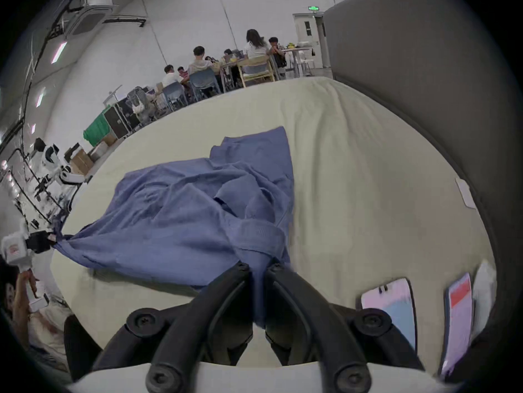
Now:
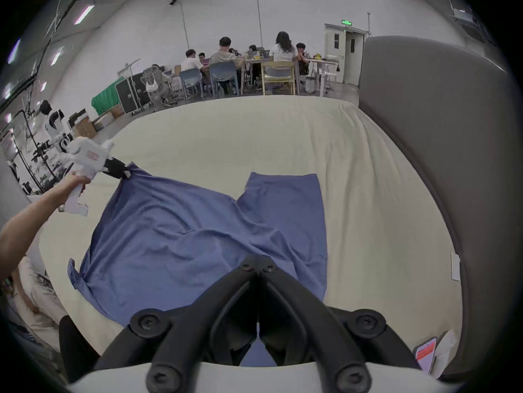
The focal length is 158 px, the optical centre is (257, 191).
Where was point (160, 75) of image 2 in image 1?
[143, 95]
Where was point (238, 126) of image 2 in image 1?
[215, 114]
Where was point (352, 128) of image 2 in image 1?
[322, 92]
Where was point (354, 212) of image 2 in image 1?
[325, 147]
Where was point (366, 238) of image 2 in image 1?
[342, 166]
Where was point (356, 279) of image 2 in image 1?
[338, 204]
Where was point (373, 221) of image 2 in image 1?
[349, 151]
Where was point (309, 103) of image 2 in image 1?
[281, 84]
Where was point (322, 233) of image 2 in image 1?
[291, 168]
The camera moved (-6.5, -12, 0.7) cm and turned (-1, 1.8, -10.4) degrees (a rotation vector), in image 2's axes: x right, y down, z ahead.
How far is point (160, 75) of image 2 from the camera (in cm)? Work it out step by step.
In image 1: (143, 95)
Lens distortion: too large to triangulate
Depth ≈ 236.2 cm
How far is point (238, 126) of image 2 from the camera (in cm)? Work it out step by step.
In image 1: (215, 114)
Lens distortion: too large to triangulate
Depth ≈ 64.6 cm
